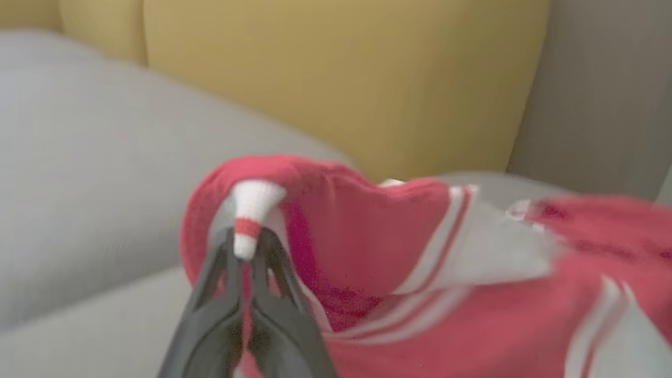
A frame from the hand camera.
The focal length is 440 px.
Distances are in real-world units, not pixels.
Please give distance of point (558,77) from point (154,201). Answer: Approx. 0.726 metres.
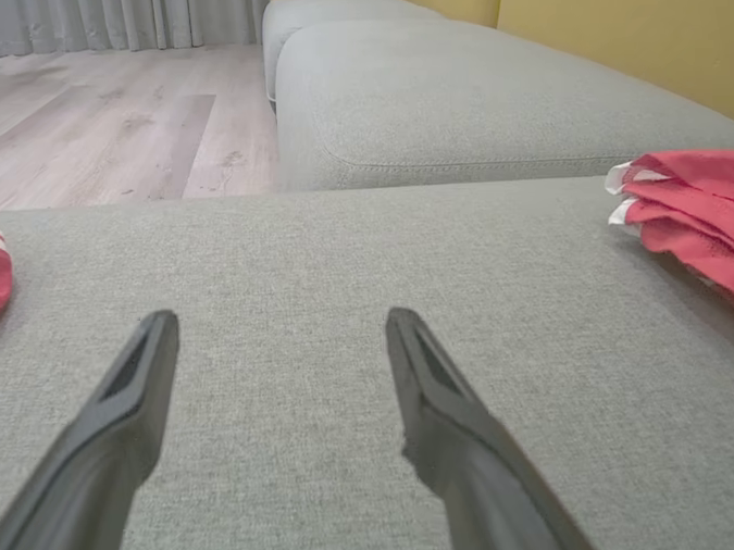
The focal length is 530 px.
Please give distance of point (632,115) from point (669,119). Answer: Approx. 0.047 metres.
